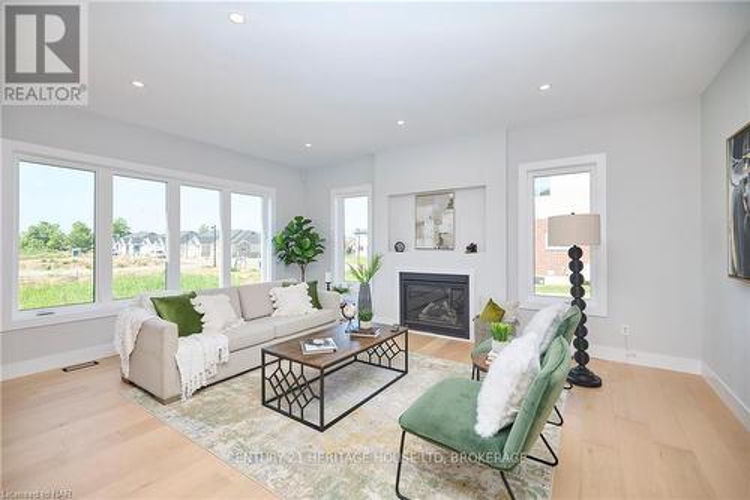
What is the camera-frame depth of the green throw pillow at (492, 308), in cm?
362.9
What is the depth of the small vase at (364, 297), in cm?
376.4
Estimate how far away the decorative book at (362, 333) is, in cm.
322.9
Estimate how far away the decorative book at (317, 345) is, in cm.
278.5
